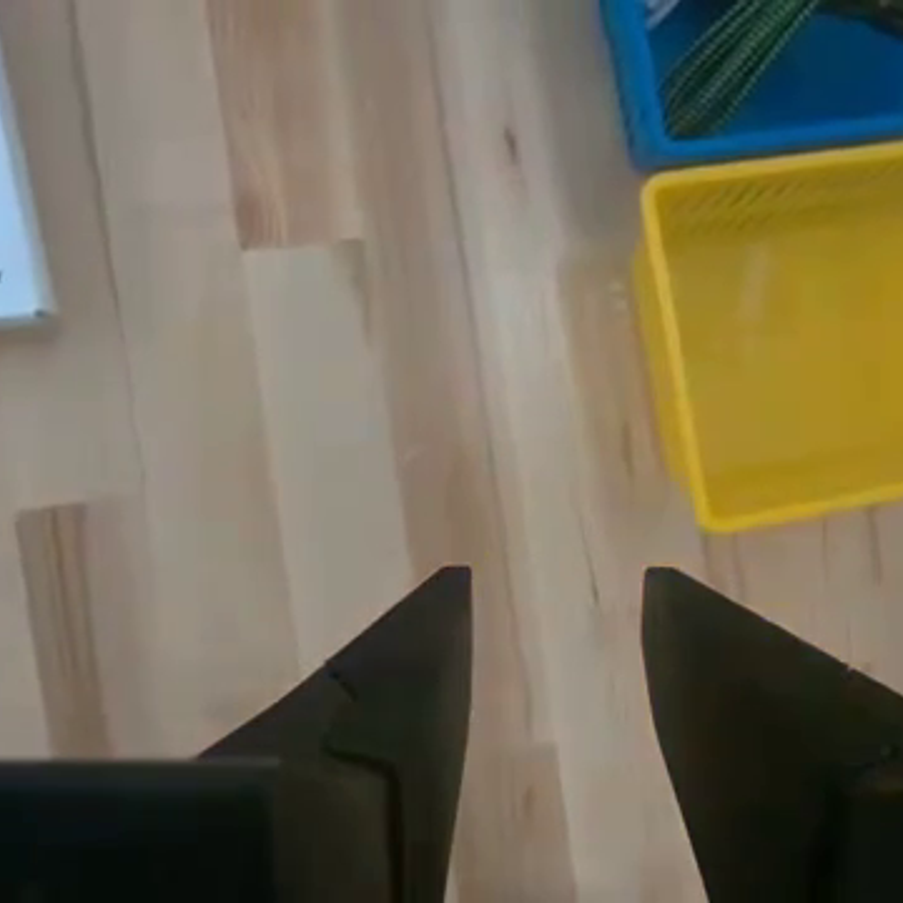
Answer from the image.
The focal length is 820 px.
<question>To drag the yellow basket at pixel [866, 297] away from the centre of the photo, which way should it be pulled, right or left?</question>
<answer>right</answer>
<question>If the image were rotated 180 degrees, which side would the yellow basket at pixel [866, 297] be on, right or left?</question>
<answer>left</answer>
